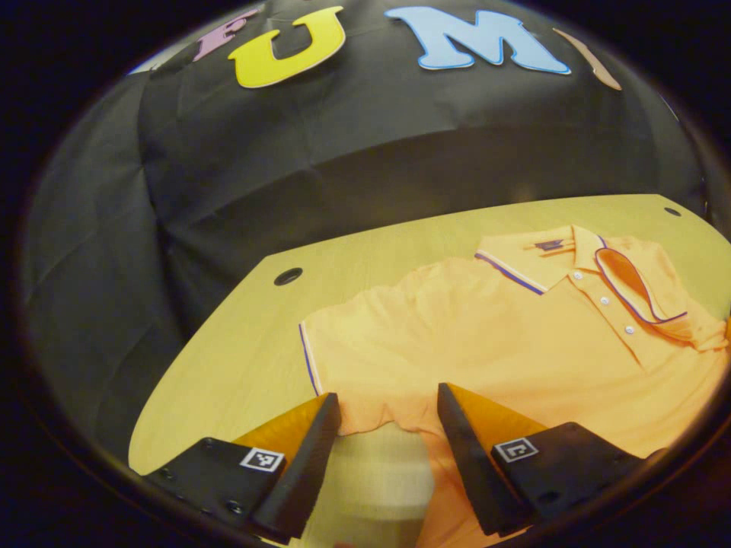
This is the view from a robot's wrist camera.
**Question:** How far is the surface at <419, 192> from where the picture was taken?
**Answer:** 47.7 cm.

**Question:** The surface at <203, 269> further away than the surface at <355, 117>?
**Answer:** Yes.

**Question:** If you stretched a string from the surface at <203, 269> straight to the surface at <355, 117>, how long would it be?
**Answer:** 71.3 cm.

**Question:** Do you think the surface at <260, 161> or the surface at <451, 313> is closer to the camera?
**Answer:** The surface at <451, 313>.

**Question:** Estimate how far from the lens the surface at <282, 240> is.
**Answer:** 60.8 cm.

